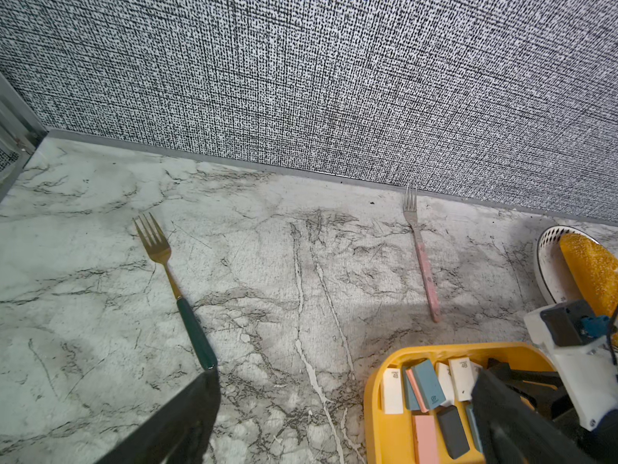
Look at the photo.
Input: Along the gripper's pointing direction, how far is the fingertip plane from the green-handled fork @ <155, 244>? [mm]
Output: 211 millimeters ahead.
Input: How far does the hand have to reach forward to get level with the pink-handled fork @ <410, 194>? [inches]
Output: Roughly 14.4 inches.
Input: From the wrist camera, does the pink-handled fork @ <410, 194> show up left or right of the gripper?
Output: Right, judging by the image.
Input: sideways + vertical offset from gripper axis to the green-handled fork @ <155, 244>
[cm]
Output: It's 22.2 centimeters left and 6.1 centimeters down in the gripper's frame.
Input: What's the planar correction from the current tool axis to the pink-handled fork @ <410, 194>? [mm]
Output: Aligning the claw with the pink-handled fork @ <410, 194> in the end effector's frame takes 122 millimeters right and 54 millimeters down.
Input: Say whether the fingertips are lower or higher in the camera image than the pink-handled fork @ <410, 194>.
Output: The fingertips are lower in the camera image.
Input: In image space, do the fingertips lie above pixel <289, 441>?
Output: Yes.
